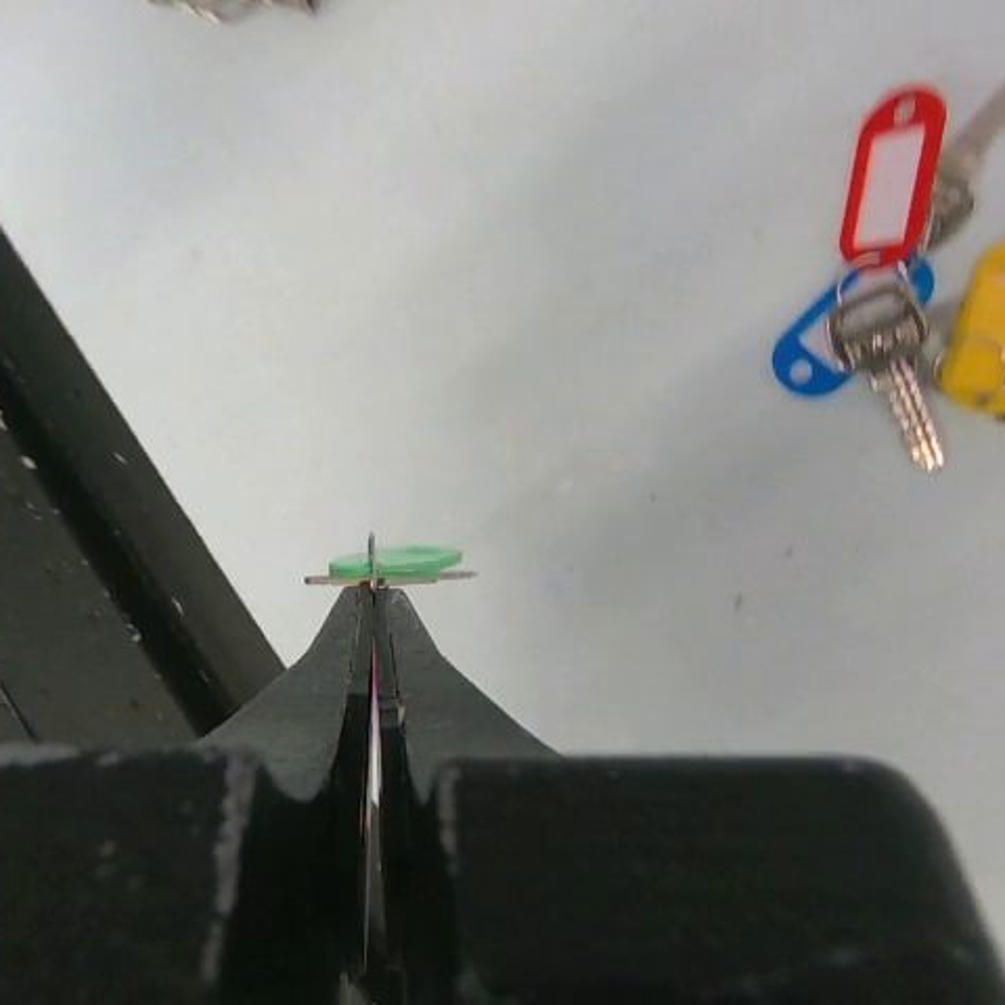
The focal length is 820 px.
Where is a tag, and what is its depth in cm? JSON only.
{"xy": [886, 218], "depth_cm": 21.8}
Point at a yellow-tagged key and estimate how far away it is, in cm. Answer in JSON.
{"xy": [993, 356], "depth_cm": 21.5}
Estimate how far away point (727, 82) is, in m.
0.24
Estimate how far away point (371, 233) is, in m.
0.27
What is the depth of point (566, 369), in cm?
25.3
